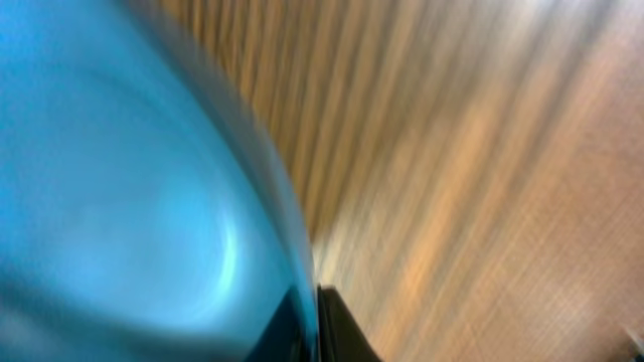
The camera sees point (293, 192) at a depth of 13.4 cm.
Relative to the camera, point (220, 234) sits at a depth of 12.4 cm.
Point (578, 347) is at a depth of 16.6 cm.
